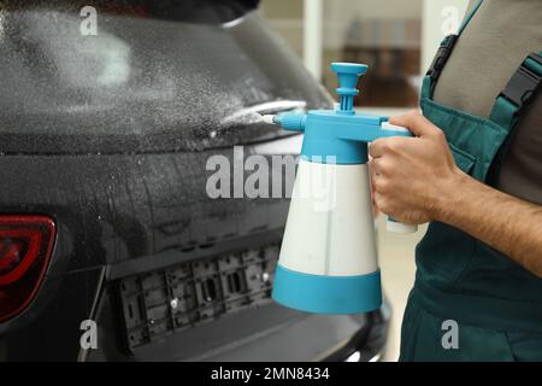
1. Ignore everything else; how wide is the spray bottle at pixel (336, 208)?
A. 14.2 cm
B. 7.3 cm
A.
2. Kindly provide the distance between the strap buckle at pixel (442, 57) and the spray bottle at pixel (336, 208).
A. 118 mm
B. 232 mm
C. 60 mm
B.
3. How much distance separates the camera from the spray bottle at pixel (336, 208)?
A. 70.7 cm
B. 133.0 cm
B.
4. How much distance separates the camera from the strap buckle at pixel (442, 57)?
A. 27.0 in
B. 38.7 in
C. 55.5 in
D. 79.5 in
C.
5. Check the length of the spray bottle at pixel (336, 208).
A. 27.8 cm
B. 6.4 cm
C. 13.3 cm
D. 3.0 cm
A.
